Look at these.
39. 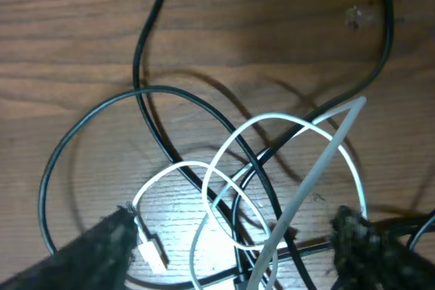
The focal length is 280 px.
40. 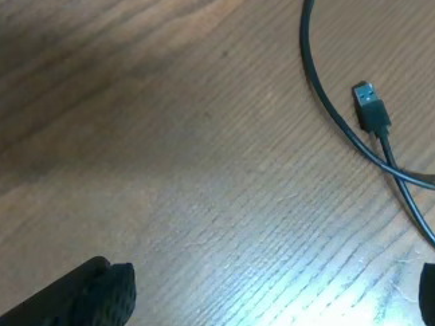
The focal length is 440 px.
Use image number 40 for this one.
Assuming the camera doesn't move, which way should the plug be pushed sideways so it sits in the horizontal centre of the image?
Left.
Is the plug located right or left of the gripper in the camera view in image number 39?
Left.
